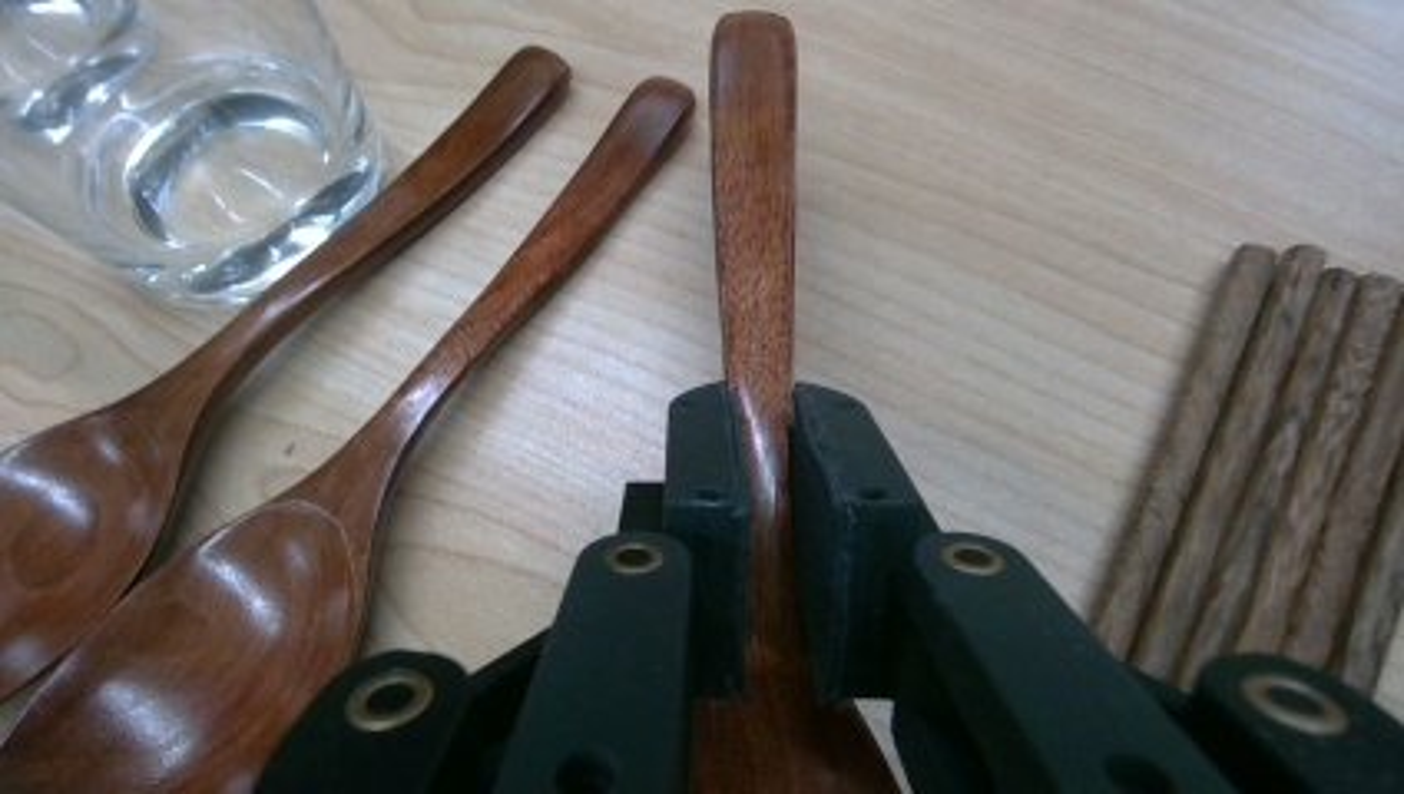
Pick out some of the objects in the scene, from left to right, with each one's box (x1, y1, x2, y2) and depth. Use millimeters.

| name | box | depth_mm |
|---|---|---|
| clear drinking glass | [0, 0, 384, 304] | 163 |
| brown wooden chopstick | [1093, 245, 1275, 655] | 135 |
| brown wooden chopstick | [1129, 248, 1325, 675] | 128 |
| brown wooden chopstick | [1176, 268, 1358, 678] | 122 |
| brown wooden chopstick | [1228, 275, 1404, 652] | 120 |
| brown wooden chopstick | [1281, 321, 1404, 665] | 122 |
| brown wooden chopstick | [1331, 457, 1404, 691] | 116 |

